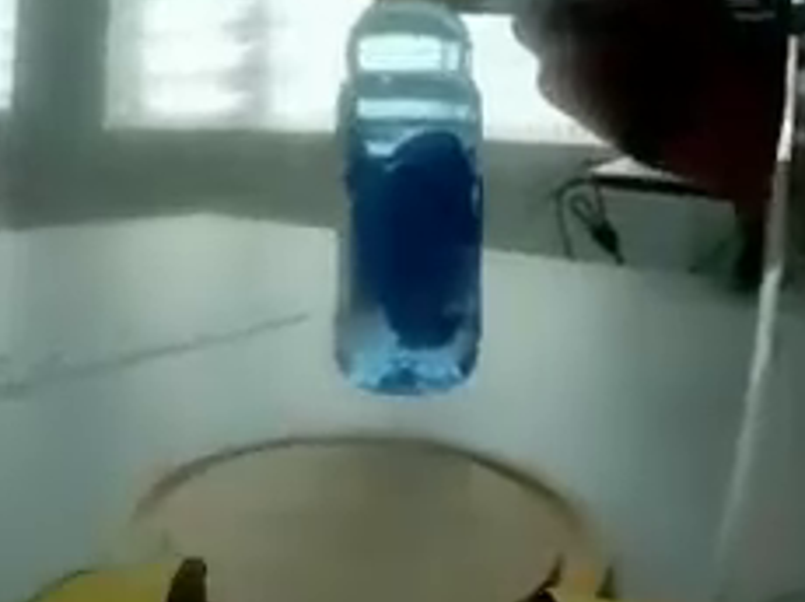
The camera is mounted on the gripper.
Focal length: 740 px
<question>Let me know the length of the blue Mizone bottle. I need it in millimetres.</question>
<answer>178 mm</answer>
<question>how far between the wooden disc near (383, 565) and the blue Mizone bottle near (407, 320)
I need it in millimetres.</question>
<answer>130 mm</answer>
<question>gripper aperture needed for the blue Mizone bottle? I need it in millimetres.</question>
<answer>59 mm</answer>
